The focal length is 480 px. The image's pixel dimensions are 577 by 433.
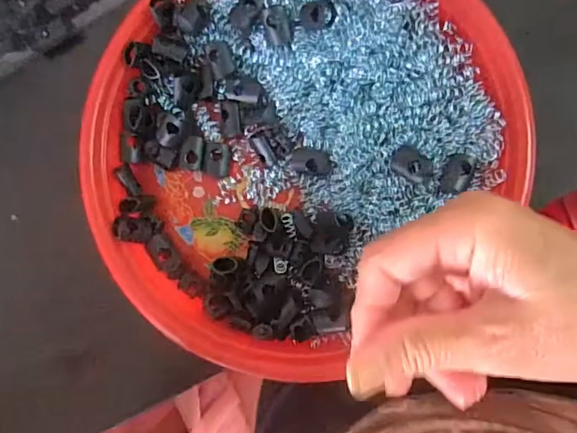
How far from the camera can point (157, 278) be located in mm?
279

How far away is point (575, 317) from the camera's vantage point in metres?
0.157

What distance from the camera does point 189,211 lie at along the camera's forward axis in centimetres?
28.8

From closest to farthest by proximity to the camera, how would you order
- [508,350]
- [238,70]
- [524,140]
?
[508,350] → [524,140] → [238,70]

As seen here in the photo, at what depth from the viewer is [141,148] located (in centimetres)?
28.8

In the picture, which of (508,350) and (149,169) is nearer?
(508,350)

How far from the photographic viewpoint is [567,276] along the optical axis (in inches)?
6.22

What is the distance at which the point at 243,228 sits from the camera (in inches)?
10.96

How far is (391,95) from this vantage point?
0.252 m

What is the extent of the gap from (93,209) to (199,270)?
6.8cm

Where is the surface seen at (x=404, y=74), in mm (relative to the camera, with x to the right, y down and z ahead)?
(63, -77, 251)

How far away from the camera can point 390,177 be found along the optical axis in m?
0.251

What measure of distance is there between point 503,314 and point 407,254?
40 mm

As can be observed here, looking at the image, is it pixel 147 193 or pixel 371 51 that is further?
pixel 147 193

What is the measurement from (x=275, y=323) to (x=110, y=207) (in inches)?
4.54

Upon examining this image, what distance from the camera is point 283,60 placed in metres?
0.260

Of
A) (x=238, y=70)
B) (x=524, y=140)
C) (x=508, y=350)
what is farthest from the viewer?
(x=238, y=70)

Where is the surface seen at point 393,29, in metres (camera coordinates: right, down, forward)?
(0.057, -0.101, 0.251)

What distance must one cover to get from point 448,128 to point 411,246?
0.094 metres

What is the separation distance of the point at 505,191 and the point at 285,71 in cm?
13.3

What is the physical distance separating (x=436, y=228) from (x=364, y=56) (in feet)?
0.387

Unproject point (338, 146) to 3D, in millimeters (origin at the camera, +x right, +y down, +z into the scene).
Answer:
(28, -38, 256)

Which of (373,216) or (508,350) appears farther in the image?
(373,216)
